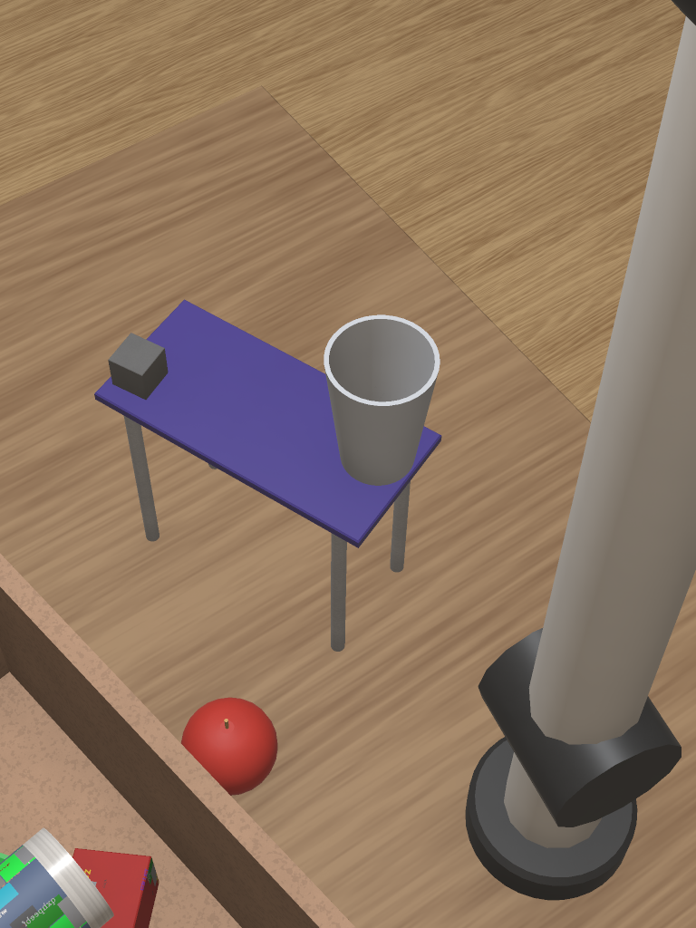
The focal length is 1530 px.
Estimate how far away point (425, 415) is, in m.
0.919
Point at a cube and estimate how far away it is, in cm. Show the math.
Pixel: (138, 366)
Endpoints: (113, 353), (162, 378)
Size in pixels = √((162 − 113)² + (378 − 353)²) = 55 px
Actual size ≈ 3.7 cm
Depth = focal length × actual size ÷ size in pixels = 1530 × 3.7 ÷ 55 = 102.9 cm
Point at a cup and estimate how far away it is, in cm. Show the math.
Pixel: (380, 374)
Endpoints: (328, 386), (427, 412)
Size in pixels = √((427 − 328)² + (412 − 386)²) = 102 px
Actual size ≈ 6.3 cm
Depth = focal length × actual size ÷ size in pixels = 1530 × 6.3 ÷ 102 = 94.5 cm
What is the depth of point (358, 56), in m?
2.687
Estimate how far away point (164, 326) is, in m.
1.034
